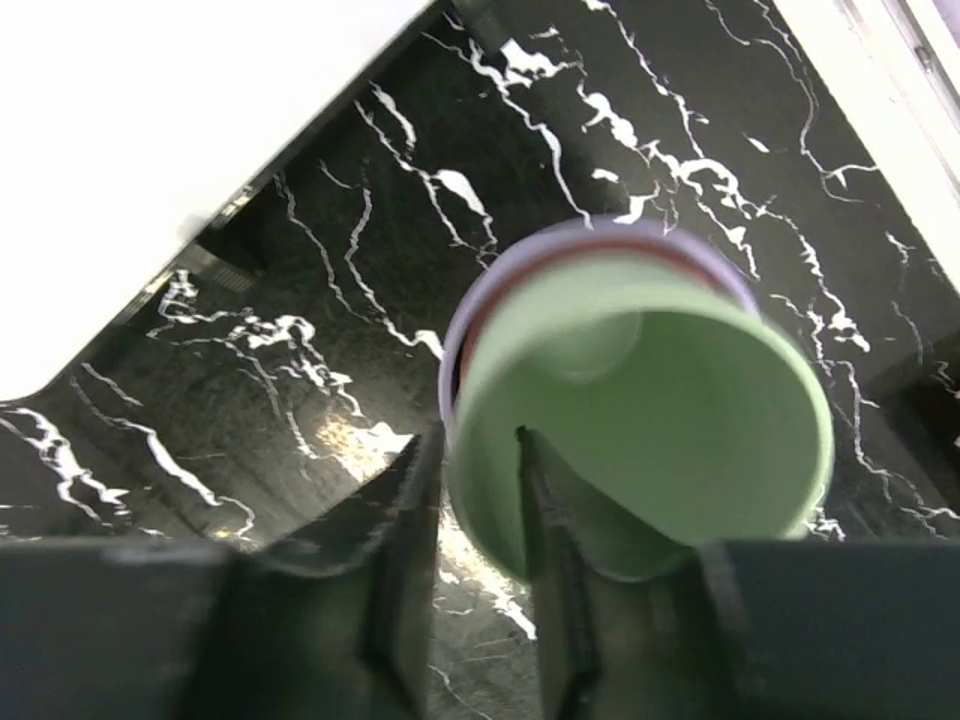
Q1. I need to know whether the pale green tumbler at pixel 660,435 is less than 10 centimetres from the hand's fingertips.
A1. Yes

